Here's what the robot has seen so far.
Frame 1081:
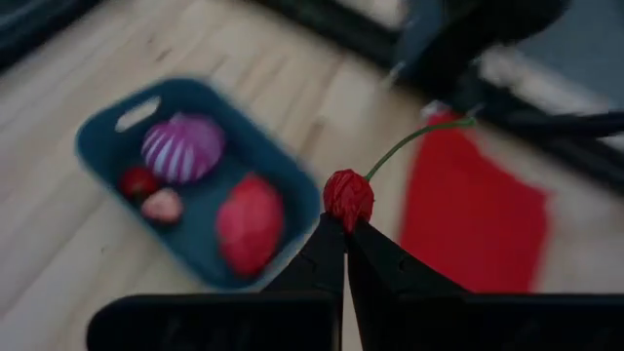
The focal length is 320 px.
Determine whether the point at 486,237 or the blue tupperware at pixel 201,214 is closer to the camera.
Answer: the blue tupperware at pixel 201,214
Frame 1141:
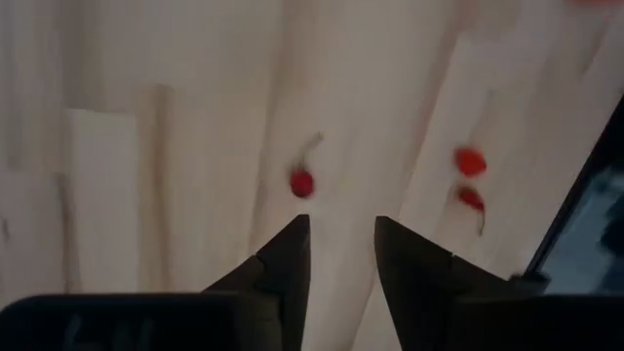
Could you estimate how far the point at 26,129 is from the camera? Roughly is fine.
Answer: approx. 8 inches
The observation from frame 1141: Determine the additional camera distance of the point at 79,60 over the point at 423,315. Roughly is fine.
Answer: approx. 5 inches
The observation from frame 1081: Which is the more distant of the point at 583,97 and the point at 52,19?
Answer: the point at 583,97
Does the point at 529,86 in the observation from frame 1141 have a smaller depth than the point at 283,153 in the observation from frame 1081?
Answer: no
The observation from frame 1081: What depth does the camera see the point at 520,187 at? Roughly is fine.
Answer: approx. 14 inches
